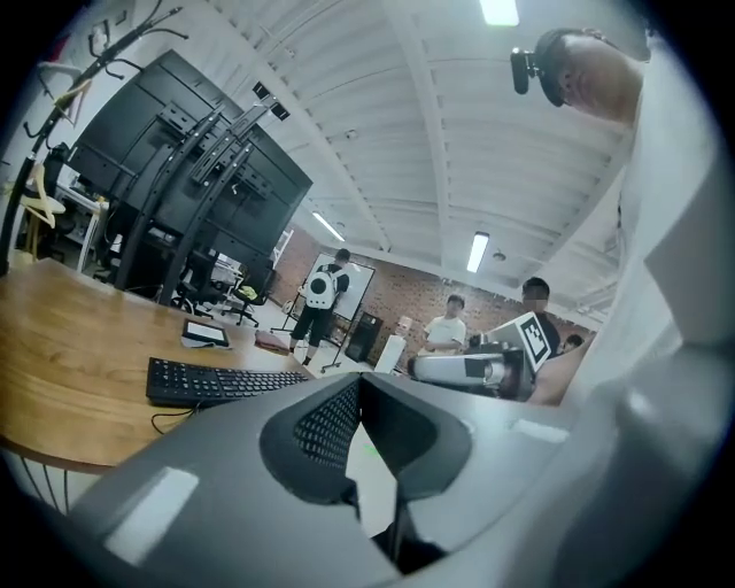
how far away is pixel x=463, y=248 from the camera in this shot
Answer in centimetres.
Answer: Maybe 306 cm.
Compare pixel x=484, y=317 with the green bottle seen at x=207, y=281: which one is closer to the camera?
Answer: I'd need a view that shows the green bottle, and this one doesn't.
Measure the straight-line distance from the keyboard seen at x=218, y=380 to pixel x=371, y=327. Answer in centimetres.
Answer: 336 cm or so.
